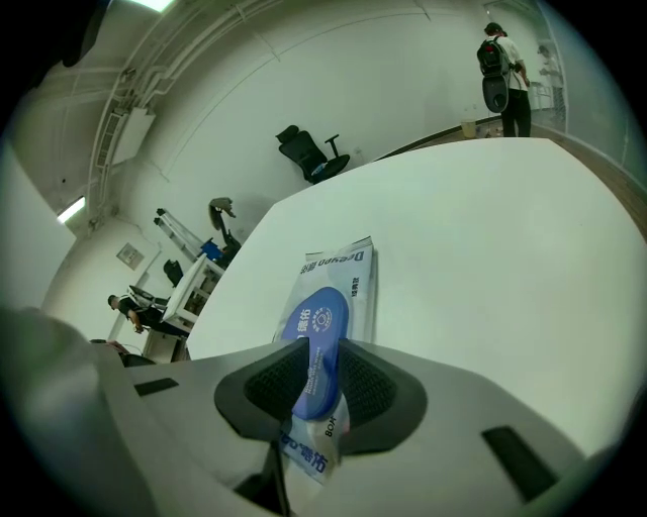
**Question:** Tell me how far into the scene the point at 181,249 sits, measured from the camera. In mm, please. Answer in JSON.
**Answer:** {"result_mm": 2352}

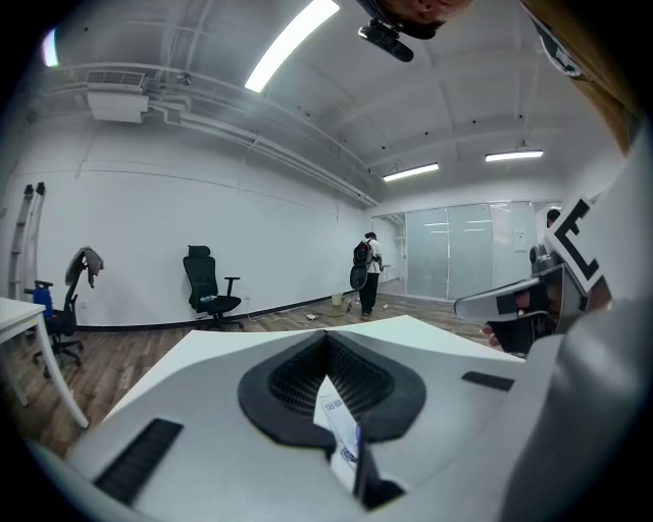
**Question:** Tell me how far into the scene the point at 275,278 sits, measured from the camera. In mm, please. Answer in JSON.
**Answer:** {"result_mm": 2655}

